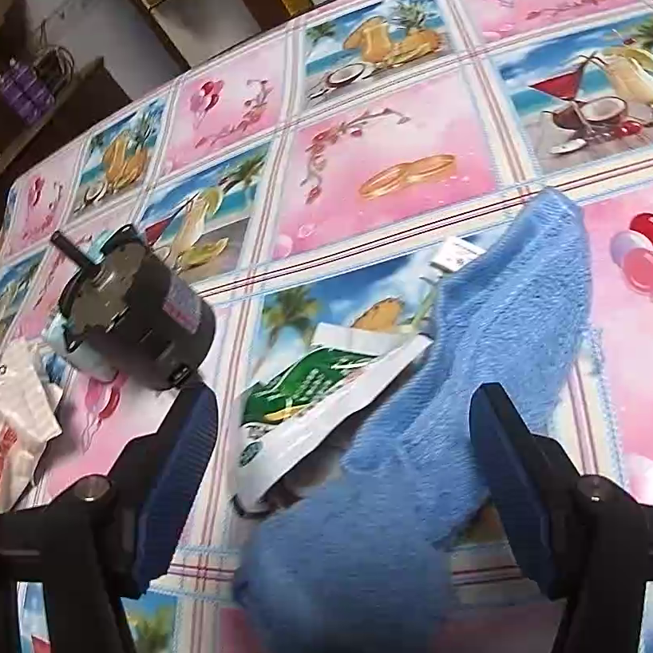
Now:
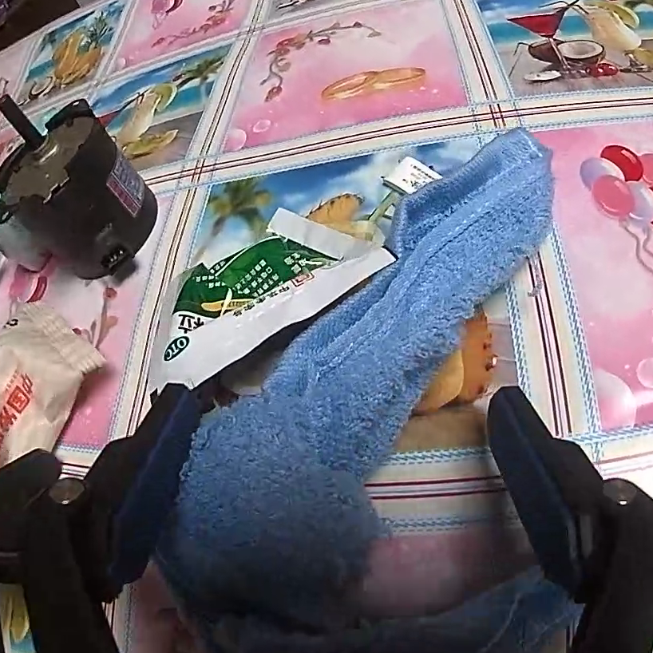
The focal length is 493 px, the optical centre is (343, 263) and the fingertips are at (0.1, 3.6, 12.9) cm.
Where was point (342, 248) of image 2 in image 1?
[385, 345]
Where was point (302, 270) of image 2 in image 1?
[351, 371]
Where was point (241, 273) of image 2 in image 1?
[296, 384]
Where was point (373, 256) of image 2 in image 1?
[412, 344]
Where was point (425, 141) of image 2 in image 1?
[460, 235]
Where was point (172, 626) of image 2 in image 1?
out of view
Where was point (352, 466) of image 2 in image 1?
[429, 533]
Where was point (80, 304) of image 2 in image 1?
[152, 415]
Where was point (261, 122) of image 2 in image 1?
[304, 227]
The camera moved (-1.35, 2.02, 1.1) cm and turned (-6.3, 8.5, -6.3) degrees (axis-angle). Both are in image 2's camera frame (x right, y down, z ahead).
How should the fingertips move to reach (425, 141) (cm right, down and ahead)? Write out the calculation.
In image 1: (460, 235)
Lens distortion: too large to triangulate
Estimated depth: about 20.4 cm
Right of the camera: about 3.5 cm
Down from the camera: about -5.2 cm
Offset = (right, down, depth) - fingertips = (3.5, -5.2, 20.4) - (0.1, 3.6, 12.9) = (3.4, -8.8, 7.5) cm
Is that point where the fingertips would close? no
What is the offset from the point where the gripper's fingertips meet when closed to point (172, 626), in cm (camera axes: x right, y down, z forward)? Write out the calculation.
In image 1: out of view, so can't triangulate
Estimated depth: about 11.6 cm
Right of the camera: about -5.3 cm
Down from the camera: about 11.4 cm
Offset = (right, down, depth) - fingertips = (-5.3, 11.4, 11.6) - (0.1, 3.6, 12.9) = (-5.4, 7.8, -1.3) cm
Is that point where the fingertips would close? no
